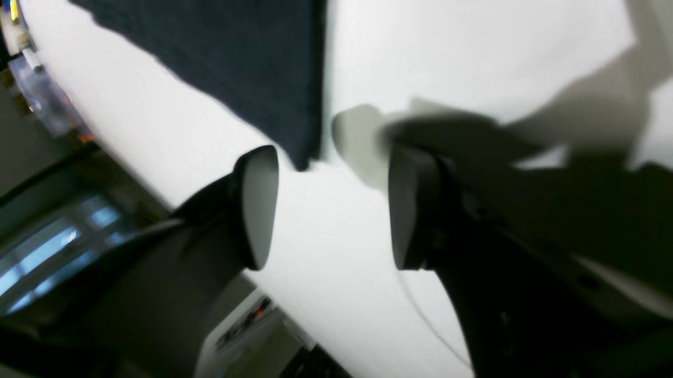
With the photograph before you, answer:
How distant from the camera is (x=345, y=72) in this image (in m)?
0.096

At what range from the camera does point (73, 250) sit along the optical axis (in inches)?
89.59

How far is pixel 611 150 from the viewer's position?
63 mm

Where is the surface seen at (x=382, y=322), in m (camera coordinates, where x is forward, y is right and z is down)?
(0.233, 0.033, 0.106)

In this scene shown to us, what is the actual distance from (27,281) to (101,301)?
327.0 cm

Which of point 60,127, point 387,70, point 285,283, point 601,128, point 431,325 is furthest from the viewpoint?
point 60,127

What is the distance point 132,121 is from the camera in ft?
1.086

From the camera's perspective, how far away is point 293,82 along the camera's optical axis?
11.5 centimetres

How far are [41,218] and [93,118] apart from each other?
104.74 inches

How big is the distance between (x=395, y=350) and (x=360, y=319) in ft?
0.132

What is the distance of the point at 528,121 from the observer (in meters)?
0.070

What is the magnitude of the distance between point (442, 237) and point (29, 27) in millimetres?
586

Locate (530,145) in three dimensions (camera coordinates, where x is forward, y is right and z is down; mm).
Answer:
(74, 49, -12)

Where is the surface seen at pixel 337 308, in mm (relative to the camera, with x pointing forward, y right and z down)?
(294, -5, 121)

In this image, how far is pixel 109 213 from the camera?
2.329 metres

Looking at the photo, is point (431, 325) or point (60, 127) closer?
point (431, 325)

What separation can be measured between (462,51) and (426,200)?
0.124 ft

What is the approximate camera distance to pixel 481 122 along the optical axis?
0.256 ft

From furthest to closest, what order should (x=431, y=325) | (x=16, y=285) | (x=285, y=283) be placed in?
(x=16, y=285), (x=285, y=283), (x=431, y=325)

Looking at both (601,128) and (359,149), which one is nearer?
(601,128)

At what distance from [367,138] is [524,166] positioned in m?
0.053

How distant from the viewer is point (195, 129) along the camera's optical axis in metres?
0.217

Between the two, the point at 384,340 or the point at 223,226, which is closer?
the point at 223,226
